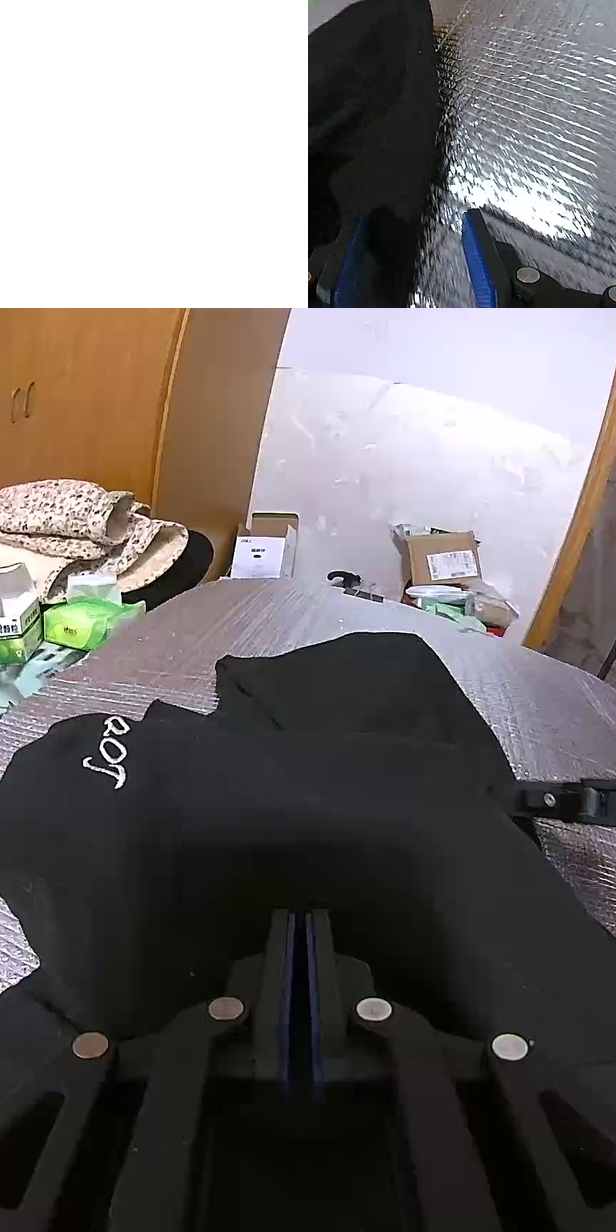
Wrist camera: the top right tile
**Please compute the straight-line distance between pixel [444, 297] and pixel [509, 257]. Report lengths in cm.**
4.1 centimeters

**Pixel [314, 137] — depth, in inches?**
5.8 inches

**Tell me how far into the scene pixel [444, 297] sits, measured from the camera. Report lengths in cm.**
11.5 centimeters

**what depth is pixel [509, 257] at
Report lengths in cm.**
9.2 centimeters

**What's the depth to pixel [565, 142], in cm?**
13.8 centimeters

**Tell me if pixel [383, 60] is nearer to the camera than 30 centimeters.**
yes

